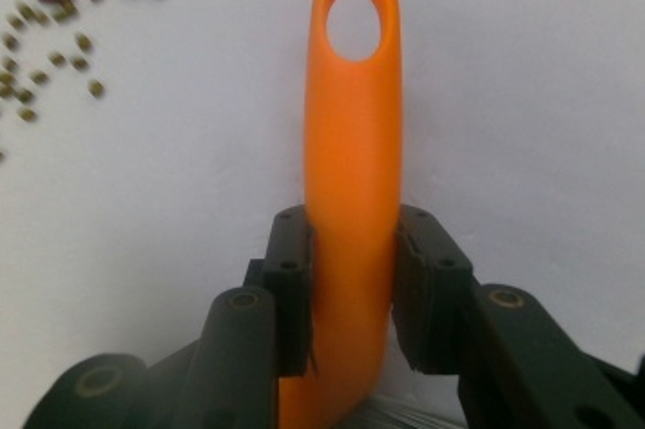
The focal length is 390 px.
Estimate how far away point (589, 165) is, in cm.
12.7
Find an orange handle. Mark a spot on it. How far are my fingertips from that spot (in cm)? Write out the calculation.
Where the fingertips would meet: at (345, 244), depth ~ 11.2 cm
Orange handle: at (354, 87), depth ~ 8.5 cm
Ahead = object depth - fingertip depth = 8.5 - 11.2 = -2.7 cm
Right of the fingertips ~ 0.0 cm
Down from the fingertips ~ -3.6 cm
Straight-line distance = sqrt(ahead**2 + right**2 + down**2) = sqrt((-2.7)**2 + 0.0**2 + (-3.6)**2) = 4.5 cm
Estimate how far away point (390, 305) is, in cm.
9.0
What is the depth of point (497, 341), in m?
0.06
